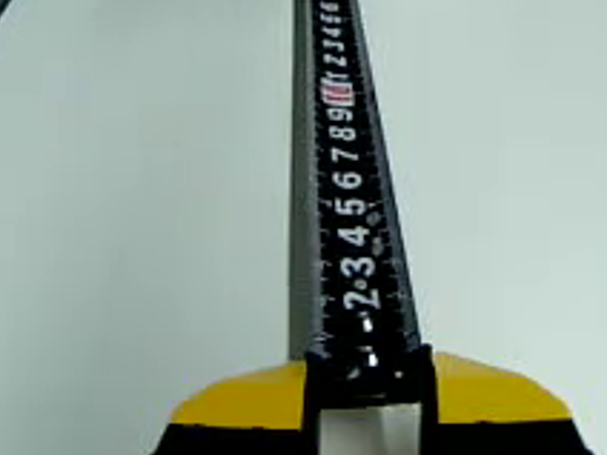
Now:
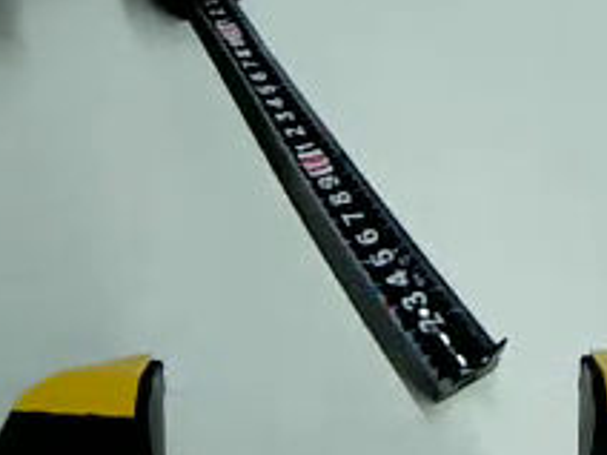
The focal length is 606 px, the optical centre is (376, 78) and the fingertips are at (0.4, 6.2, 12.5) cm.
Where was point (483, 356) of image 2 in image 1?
[403, 371]
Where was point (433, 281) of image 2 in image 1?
[392, 253]
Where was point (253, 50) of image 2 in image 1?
out of view
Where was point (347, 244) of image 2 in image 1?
[318, 179]
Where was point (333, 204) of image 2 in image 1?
[330, 136]
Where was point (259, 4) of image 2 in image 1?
out of view
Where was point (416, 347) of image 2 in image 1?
[321, 319]
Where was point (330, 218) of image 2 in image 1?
[316, 149]
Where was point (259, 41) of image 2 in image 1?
out of view
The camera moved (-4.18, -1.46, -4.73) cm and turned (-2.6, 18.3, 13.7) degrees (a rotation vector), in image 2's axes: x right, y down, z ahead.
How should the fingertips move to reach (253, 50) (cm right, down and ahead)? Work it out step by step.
In image 1: out of view, so can't triangulate
Depth by eye ≈ 28.7 cm
Right of the camera = (x - centre x) × depth / focal length = (253 - 376) × 28.7 / 606 = -5.8 cm
Down from the camera = (y - centre y) × depth / focal length = (50 - 78) × 28.7 / 606 = -1.3 cm
Offset = (right, down, depth) - fingertips = (-5.8, -1.3, 28.7) - (0.4, 6.2, 12.5) = (-6.2, -7.5, 16.2) cm
Between the fingers? no
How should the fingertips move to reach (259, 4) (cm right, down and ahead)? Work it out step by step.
In image 1: out of view, so can't triangulate
Depth by eye ≈ 32.6 cm
Right of the camera ≈ -6.4 cm
Down from the camera ≈ -4.1 cm
Offset = (right, down, depth) - fingertips = (-6.4, -4.1, 32.6) - (0.4, 6.2, 12.5) = (-6.8, -10.3, 20.1) cm
Between the fingers? no
